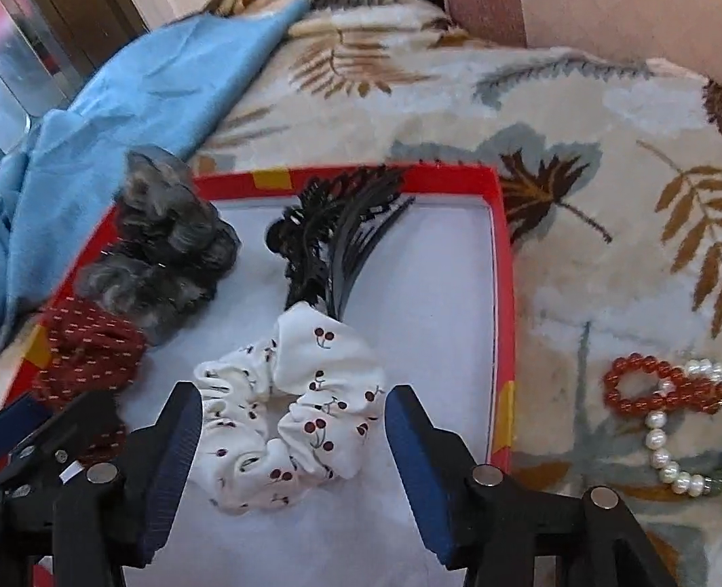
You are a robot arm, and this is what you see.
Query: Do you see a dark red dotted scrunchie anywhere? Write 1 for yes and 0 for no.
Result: 1
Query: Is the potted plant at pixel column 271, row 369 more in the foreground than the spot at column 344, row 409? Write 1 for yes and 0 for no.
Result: Not in this picture.
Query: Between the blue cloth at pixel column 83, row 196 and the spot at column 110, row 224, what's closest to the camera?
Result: spot at column 110, row 224
